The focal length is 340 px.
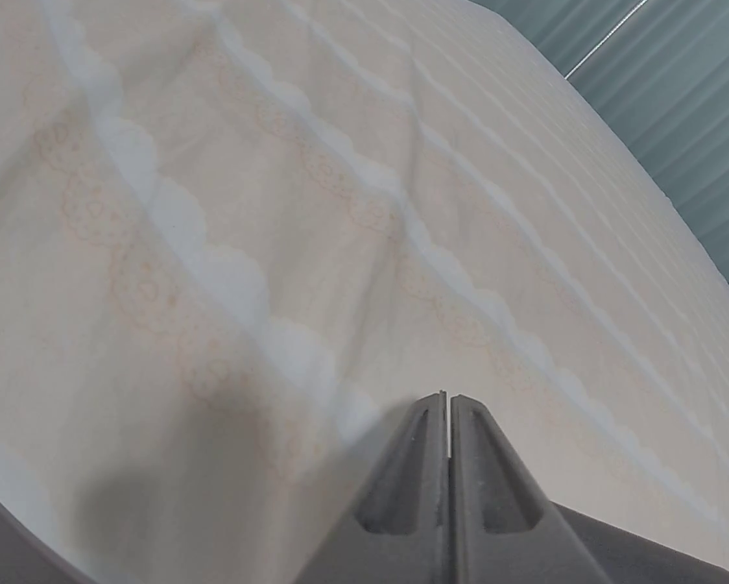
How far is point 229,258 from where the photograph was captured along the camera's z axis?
0.328 ft

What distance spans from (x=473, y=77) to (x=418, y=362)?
0.314 m

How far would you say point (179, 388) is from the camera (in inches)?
3.17

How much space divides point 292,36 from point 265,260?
0.153 m

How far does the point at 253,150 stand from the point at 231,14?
0.108 m

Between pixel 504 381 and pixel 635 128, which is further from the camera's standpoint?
pixel 635 128

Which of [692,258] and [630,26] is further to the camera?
[630,26]

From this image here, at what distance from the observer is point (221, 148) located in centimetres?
11.4

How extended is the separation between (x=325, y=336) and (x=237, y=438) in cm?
3.7

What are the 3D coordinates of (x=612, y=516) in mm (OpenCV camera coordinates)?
(101, 107, 112)

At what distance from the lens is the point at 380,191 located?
0.463ft

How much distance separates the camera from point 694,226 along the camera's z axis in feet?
3.361

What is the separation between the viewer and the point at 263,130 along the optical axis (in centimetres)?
12.6

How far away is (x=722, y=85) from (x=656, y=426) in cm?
152.0

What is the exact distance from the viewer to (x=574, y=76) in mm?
1009

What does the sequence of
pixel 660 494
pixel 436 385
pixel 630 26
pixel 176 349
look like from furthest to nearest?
pixel 630 26 > pixel 660 494 > pixel 436 385 > pixel 176 349

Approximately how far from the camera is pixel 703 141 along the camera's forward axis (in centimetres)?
82.0

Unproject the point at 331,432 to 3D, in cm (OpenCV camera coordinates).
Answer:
(-1.0, 3.8, 9.1)

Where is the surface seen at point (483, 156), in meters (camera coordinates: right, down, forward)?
(0.079, -0.092, 0.207)

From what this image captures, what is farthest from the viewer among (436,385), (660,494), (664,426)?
(664,426)

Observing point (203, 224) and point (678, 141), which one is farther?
point (678, 141)

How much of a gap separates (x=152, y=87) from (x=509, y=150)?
0.239 metres

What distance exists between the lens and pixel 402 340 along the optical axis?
0.114 m
